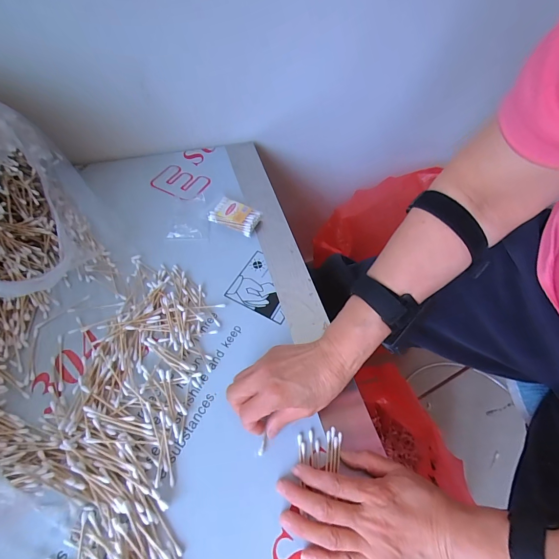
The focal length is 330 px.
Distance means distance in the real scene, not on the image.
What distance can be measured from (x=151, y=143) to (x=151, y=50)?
0.769 feet

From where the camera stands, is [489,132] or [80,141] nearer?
[489,132]

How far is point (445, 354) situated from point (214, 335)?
1.086 feet

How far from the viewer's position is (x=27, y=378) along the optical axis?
0.371m

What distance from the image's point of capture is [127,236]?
0.496 meters

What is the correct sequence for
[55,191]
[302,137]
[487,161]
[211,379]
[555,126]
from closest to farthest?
[555,126] < [487,161] < [211,379] < [55,191] < [302,137]

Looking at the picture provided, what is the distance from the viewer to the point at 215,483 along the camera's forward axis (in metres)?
0.331

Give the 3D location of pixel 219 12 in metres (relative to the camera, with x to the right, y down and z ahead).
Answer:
(-0.062, -0.274, 0.337)

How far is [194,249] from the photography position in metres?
0.494

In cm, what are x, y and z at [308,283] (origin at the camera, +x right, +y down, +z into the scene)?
(4.1, 0.5, 47.3)

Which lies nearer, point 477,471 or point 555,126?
point 555,126

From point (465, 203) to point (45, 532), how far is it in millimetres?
480

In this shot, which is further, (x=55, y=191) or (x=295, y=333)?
(x=55, y=191)

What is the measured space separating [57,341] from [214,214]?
0.888 ft

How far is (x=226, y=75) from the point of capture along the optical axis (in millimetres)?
479

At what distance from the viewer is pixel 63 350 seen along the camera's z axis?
39.8 cm

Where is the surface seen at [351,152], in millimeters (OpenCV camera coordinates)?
(166, -295, 762)

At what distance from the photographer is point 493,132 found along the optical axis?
27.0 cm

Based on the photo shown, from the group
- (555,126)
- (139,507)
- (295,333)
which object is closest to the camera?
(555,126)

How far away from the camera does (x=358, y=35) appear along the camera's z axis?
509 millimetres

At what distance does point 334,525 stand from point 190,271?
0.341 m

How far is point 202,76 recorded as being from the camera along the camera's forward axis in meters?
0.466

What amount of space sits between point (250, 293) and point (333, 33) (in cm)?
39.5
